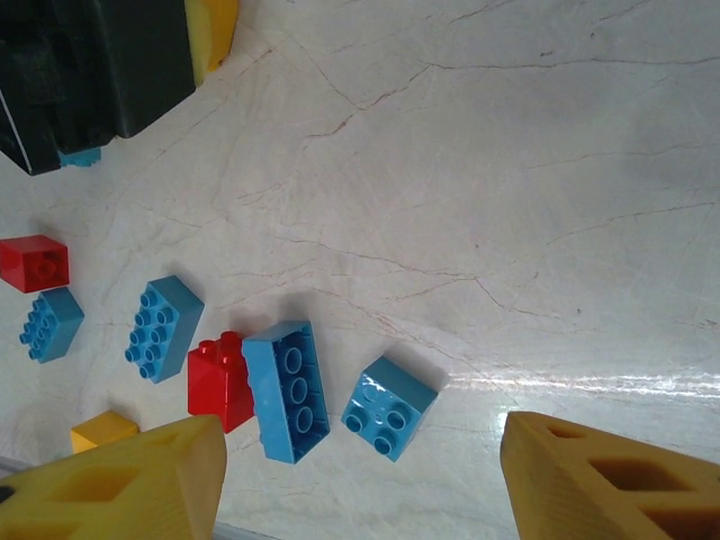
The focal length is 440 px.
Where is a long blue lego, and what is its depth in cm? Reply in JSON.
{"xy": [286, 389], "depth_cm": 21.7}
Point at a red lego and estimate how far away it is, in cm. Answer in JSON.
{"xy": [219, 380], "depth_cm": 23.0}
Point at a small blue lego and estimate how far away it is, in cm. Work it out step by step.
Location: (388, 407)
Edge pixels: (364, 439), (409, 373)
Apparent span = sqrt((409 - 364)^2 + (439 - 373)^2) = 80 px
Actual span: about 3.6 cm
Depth = focal length * actual span / apparent span = 440 * 3.6 / 80 = 19.8 cm
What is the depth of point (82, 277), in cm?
34.0
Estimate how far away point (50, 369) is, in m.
0.402
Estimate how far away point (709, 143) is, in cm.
13.4
